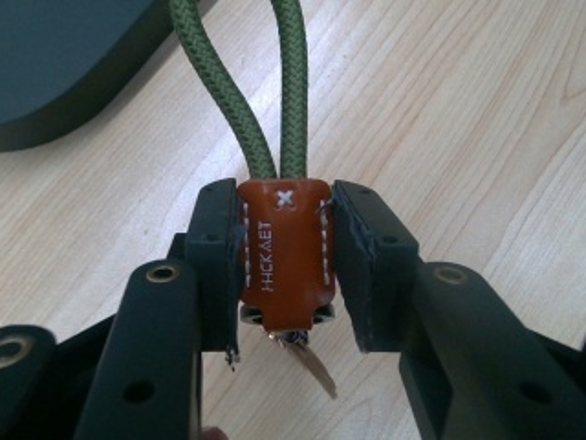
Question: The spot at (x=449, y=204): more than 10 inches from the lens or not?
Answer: no

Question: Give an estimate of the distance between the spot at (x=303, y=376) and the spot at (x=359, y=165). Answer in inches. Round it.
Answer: From the spot at (x=303, y=376) to the spot at (x=359, y=165) it is 4 inches.

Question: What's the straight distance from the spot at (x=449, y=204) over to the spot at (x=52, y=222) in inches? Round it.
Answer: Between the spot at (x=449, y=204) and the spot at (x=52, y=222), the distance is 8 inches.

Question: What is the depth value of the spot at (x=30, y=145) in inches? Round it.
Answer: The depth of the spot at (x=30, y=145) is 7 inches.

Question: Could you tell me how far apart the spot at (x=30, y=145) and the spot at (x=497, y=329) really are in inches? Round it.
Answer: Measured in 3D, the distance from the spot at (x=30, y=145) to the spot at (x=497, y=329) is 8 inches.

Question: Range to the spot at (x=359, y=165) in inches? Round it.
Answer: The distance from the camera to the spot at (x=359, y=165) is 8 inches.

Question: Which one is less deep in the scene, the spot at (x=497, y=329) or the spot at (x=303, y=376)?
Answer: Between the spot at (x=497, y=329) and the spot at (x=303, y=376), the lens is nearest to the spot at (x=497, y=329).

